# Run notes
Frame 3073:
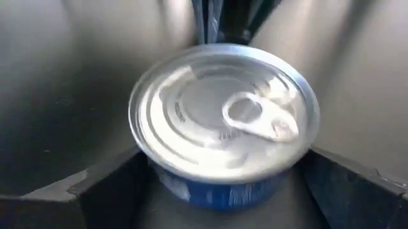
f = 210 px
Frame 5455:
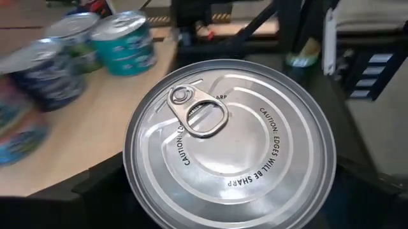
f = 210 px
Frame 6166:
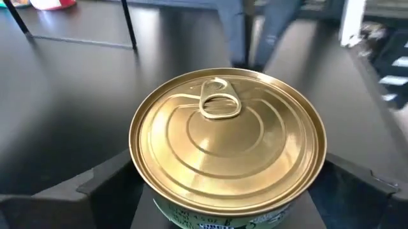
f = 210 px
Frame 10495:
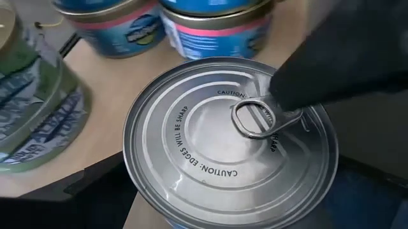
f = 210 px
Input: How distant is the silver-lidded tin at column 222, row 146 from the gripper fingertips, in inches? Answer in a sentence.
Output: The silver-lidded tin at column 222, row 146 sits 1.2 inches from the gripper's fingertips.
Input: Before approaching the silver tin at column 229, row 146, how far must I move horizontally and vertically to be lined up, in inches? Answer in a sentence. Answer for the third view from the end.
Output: To point right at the silver tin at column 229, row 146, I need to shift 0.0 inches to the right and 0.5 inches up.
